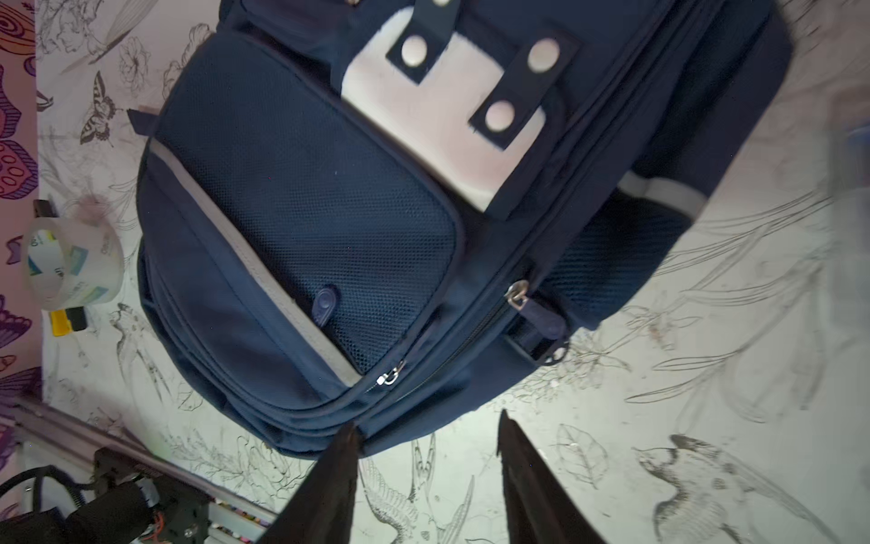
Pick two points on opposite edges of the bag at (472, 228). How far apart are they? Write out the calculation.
True span: about 34.4 cm
Endpoints: (142, 228), (686, 228)
Span in pixels = 686 - 142 = 544 px
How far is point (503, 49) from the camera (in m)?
0.155
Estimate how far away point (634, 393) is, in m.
0.224
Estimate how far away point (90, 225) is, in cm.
37.8
